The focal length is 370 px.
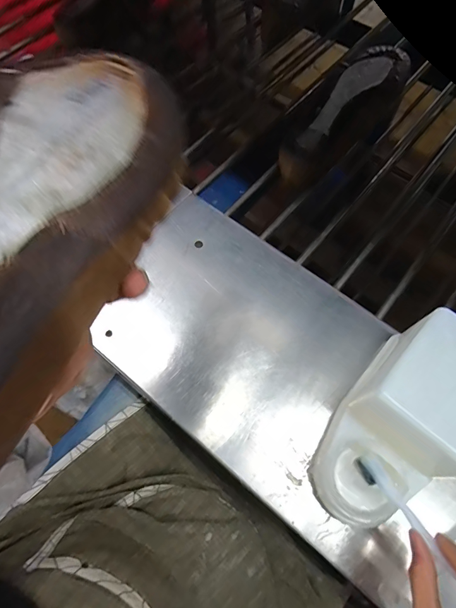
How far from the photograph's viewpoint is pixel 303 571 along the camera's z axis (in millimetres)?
402

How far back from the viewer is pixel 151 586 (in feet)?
1.138

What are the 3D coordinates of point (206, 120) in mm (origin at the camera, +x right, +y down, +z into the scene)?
(-58, -491, 977)

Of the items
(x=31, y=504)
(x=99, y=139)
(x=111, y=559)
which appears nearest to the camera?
(x=99, y=139)

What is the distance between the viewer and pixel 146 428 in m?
0.482

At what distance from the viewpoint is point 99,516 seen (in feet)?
1.341

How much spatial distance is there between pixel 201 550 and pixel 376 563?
18.5 cm

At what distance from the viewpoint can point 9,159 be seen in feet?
0.448

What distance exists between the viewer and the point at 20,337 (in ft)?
0.353

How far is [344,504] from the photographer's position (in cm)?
32.7

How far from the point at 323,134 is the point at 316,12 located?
1.377 ft

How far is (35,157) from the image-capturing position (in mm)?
140

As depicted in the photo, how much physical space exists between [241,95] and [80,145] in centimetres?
93.3

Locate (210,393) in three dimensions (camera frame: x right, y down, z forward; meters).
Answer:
(-0.019, 0.098, 0.399)

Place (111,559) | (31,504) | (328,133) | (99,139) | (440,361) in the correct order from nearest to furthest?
(99,139)
(440,361)
(111,559)
(31,504)
(328,133)

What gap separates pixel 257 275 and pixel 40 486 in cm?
36.2

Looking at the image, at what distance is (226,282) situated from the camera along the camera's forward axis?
0.454 metres

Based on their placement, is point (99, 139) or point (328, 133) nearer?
point (99, 139)

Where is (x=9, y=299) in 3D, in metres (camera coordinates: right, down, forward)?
(-0.066, -0.001, 0.110)

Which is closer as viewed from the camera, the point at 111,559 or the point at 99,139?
the point at 99,139

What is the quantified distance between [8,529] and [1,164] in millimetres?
423

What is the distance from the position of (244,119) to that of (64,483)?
0.919 metres

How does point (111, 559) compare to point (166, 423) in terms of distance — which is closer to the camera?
point (111, 559)
